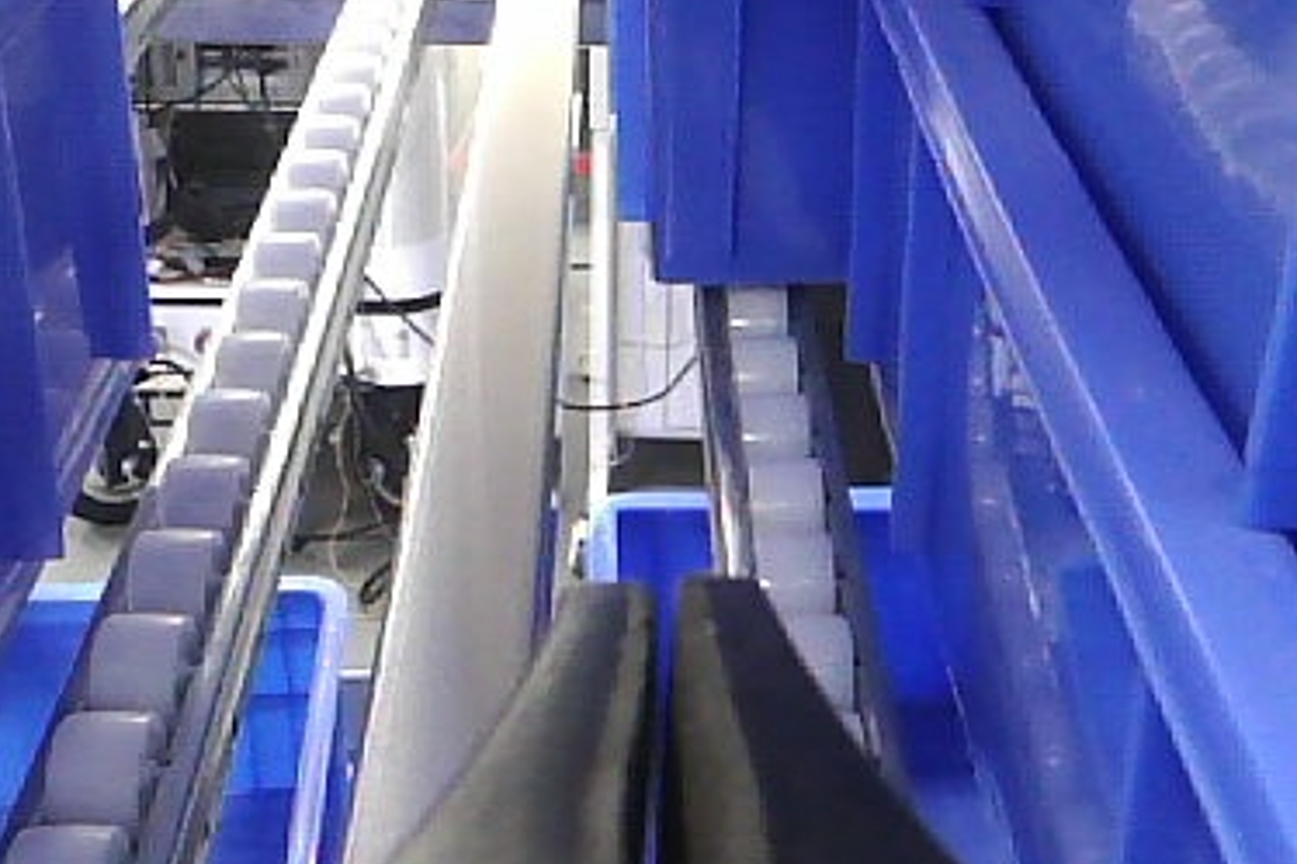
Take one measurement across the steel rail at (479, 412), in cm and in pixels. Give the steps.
Actual size ≈ 4.1 cm
Opposite edges: (424, 403), (553, 426)
Size in pixels = sqrt((553 - 424)^2 + (426 - 403)^2) = 131 px
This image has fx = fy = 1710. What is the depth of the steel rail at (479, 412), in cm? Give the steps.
Distance from the camera = focal length * actual size / size in pixels = 1710 * 4.1 / 131 = 53.5 cm
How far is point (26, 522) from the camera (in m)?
0.45
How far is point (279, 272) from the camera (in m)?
0.64
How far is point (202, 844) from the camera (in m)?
0.42
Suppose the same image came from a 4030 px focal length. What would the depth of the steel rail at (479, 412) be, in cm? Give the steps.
Distance from the camera = focal length * actual size / size in pixels = 4030 * 4.1 / 131 = 126.1 cm
